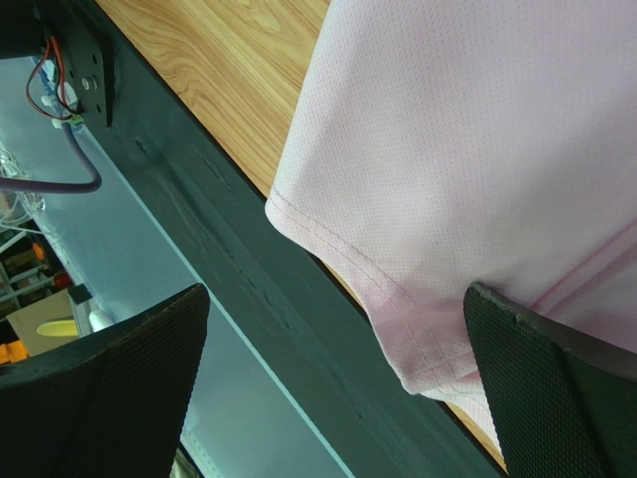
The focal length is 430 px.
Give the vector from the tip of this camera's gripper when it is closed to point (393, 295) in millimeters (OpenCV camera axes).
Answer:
(23, 6, 22)

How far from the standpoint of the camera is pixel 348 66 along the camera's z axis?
0.139 meters

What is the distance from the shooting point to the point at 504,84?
113mm

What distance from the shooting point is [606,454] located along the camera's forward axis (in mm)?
69

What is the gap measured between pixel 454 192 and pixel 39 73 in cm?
37.6

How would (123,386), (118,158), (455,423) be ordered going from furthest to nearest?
(118,158), (455,423), (123,386)

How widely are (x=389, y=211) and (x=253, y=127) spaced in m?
0.089

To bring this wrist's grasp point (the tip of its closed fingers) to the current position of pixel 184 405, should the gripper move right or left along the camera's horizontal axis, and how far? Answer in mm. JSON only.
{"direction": "left", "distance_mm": 47}

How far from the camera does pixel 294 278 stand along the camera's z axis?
9.20 inches

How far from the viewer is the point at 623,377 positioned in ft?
0.221

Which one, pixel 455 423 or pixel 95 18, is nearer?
pixel 455 423

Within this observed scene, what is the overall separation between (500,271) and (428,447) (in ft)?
0.380

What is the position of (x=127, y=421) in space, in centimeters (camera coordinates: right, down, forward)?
(-4.2, 4.0, 9.6)

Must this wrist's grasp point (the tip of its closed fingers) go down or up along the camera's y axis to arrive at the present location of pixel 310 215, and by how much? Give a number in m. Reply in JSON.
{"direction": "up", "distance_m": 0.027}

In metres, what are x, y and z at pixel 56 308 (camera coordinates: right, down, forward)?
(-2.385, 0.634, 4.009)

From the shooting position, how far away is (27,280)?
4529 mm

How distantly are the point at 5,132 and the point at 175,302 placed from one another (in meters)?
0.697

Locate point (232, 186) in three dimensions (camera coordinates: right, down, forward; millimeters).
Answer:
(-48, -29, 243)

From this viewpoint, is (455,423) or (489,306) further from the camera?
(455,423)

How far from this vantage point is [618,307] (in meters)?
0.115

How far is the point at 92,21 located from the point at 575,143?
0.300m

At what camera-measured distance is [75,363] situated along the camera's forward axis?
0.276 ft

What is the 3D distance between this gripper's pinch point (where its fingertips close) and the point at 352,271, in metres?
0.032

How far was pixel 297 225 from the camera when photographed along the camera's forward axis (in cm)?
18.6

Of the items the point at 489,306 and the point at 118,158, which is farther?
the point at 118,158

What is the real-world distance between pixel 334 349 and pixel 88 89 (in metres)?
0.254

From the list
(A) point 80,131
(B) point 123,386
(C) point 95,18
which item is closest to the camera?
(B) point 123,386
